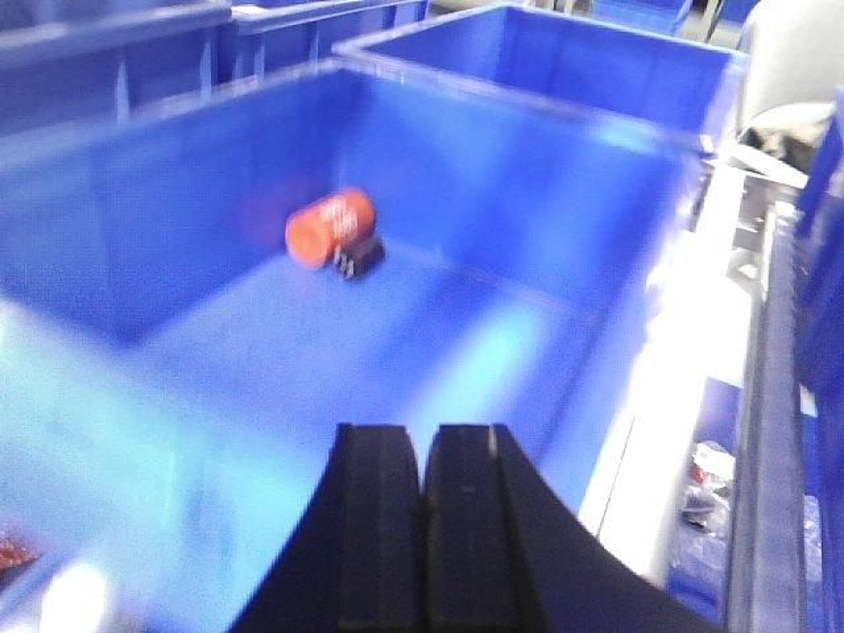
**Question:** Compute the depth of the blue plastic bin near (107, 66) in camera coordinates.
Options: 505 mm | 349 mm | 731 mm
**Answer:** 505 mm

**Question:** Before I pick it up, is the orange cylinder wider than 80 mm?
Options: No | Yes
**Answer:** No

**Question:** Distance from the cylindrical capacitor near (356, 257) to the blue plastic bin near (107, 66)?
Options: 390 mm | 633 mm | 148 mm | 240 mm
**Answer:** 240 mm

